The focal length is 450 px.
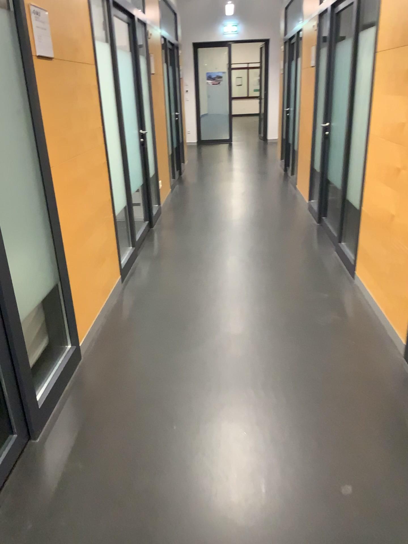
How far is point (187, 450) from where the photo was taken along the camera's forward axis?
6.19 feet

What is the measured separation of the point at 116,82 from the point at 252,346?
2412mm

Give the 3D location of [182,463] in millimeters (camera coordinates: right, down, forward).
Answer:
(-82, 794, 1822)

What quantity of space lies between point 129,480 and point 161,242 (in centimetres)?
294

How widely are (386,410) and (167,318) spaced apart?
56.8 inches

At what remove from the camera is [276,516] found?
62.4 inches

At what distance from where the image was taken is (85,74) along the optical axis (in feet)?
8.85

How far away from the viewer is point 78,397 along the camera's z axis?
7.40ft

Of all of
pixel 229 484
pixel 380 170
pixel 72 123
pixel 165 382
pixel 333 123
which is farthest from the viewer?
pixel 333 123

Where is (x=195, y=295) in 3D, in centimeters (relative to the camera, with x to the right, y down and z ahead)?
(-6, 21, 331)

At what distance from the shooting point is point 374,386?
224 cm

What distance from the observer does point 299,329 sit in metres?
2.78

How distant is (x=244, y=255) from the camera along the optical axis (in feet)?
13.2

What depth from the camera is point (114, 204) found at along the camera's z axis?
3564 millimetres

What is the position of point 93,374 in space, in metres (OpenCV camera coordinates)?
(-0.59, 0.58, 2.44)

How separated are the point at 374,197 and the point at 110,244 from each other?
176cm

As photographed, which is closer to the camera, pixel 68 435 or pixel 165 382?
pixel 68 435

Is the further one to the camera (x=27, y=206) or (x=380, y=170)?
(x=380, y=170)

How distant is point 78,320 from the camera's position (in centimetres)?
264

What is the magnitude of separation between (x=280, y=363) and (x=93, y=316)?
1182mm

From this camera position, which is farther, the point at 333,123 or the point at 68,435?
the point at 333,123

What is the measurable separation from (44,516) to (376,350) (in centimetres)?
184

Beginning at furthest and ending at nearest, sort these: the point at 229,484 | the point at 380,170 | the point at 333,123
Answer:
1. the point at 333,123
2. the point at 380,170
3. the point at 229,484
